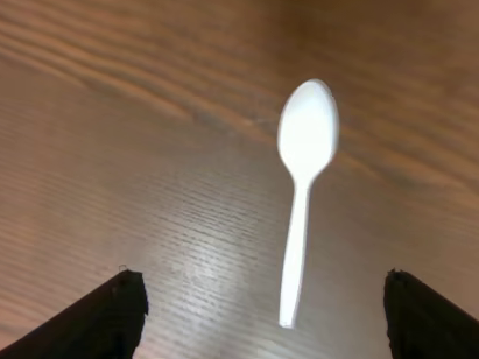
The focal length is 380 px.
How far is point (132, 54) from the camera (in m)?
0.255
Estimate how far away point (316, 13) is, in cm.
24.7
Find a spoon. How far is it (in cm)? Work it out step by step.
Location: (308, 126)
Endpoints: (295, 318), (311, 79)
Size in pixels = √((311 − 295)² + (318 − 79)²) = 240 px
True size ≈ 16.6 cm
Distance = focal length × true size / size in pixels = 380 × 16.6 / 240 = 26.3 cm
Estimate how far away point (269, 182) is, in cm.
25.9
